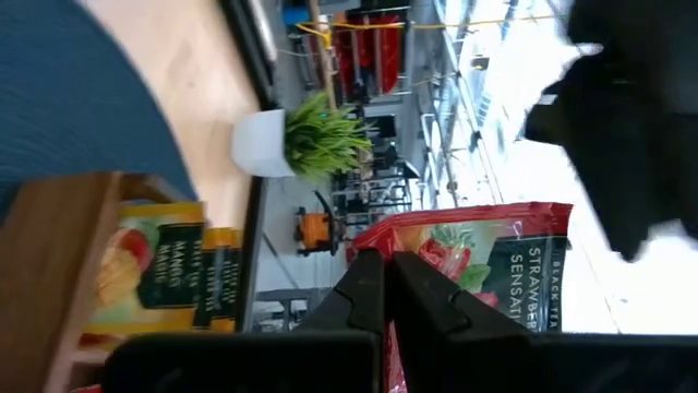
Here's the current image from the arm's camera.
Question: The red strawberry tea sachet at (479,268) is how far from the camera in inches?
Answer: 4.5 inches

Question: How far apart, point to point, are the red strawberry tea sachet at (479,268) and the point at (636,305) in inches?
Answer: 146.8 inches

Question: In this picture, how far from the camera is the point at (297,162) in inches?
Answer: 16.6 inches

